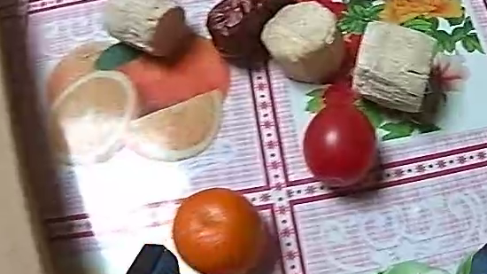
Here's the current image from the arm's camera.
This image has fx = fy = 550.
Would nudging the camera leftward bring the red tomato at [338, 144] closer to the middle of the view? no
If the small orange at [220, 236] tows the red tomato at [338, 144] behind it, which way is the pair heading in the image, right or left? left
Sweeping your gaze up the frame from its lower edge, which would you notice first, the small orange at [220, 236] or the red tomato at [338, 144]? the small orange
